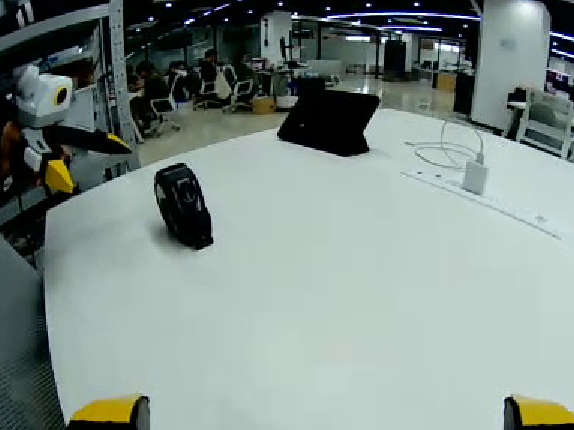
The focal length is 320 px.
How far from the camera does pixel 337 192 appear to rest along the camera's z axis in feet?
1.584

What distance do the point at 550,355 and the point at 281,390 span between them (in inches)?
9.30

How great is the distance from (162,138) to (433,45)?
5226 millimetres

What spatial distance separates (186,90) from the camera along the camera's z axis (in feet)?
17.073

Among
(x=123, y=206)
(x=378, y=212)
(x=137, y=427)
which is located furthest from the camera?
(x=123, y=206)

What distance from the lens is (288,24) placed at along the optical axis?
5.659 meters

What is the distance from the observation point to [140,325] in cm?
26.0

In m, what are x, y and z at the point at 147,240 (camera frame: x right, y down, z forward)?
(-0.185, 0.029, 0.393)

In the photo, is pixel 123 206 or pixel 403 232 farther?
pixel 123 206

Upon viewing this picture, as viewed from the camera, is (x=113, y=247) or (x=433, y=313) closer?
(x=433, y=313)

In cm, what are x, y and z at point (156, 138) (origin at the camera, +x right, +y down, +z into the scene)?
(-180.8, -108.8, 407.9)

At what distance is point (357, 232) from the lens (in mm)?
376

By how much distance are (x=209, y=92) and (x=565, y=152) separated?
4.991m

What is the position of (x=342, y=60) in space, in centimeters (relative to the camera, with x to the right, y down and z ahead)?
(100.0, -302.7, 561.2)

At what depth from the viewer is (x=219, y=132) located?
3.906m

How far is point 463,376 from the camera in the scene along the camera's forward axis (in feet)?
0.622

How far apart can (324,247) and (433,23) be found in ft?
22.087

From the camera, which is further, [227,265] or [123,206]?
[123,206]

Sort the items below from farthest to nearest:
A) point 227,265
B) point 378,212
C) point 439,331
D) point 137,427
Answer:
1. point 378,212
2. point 227,265
3. point 439,331
4. point 137,427

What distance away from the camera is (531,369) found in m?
0.180

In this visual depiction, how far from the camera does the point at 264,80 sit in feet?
15.900

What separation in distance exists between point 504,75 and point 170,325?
555.6 centimetres

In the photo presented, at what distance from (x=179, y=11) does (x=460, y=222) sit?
709.9 centimetres
